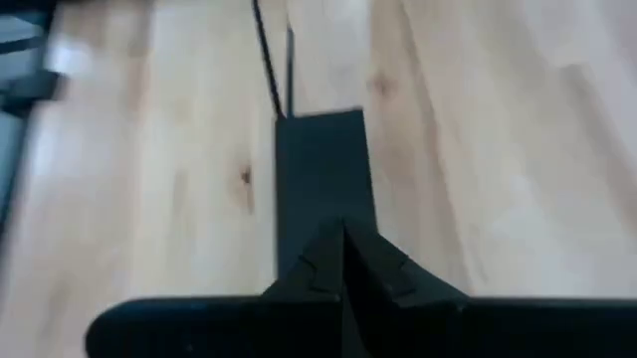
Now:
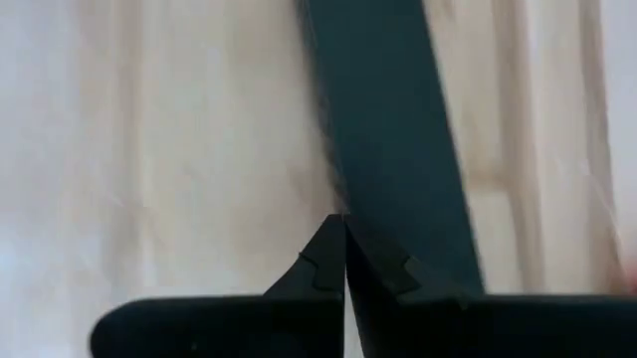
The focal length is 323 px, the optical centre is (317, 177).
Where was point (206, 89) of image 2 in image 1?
[537, 231]
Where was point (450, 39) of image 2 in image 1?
out of view
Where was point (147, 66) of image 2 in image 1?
[474, 215]
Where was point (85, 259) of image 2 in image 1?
out of view
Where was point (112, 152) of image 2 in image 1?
hidden
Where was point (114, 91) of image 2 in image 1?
[448, 243]
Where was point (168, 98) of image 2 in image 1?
[502, 244]
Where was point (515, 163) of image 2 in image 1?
out of view
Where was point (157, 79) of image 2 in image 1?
[486, 226]
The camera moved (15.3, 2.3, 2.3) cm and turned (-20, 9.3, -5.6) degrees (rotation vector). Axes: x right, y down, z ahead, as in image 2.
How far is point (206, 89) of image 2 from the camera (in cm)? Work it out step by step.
In image 1: (537, 231)
Lens distortion: small
Without the rotation = (537, 231) rotated by (20, -9.3, 5.6) degrees = (466, 134)
Parallax in x = 466 − 206 = 260 px
Pixels from centre = 466 − 317 = 149 px
Depth = (focal length × move right − pixels from centre × move ahead) / parallax = (323 × 15.3 − 149 × 2.3) / 260 = (4941.9 − 342.7) / 260 = 4599.2 / 260 = 17.7 cm
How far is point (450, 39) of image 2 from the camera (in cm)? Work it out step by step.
In image 1: out of view, so can't triangulate
Estimated depth ≈ 18.2 cm
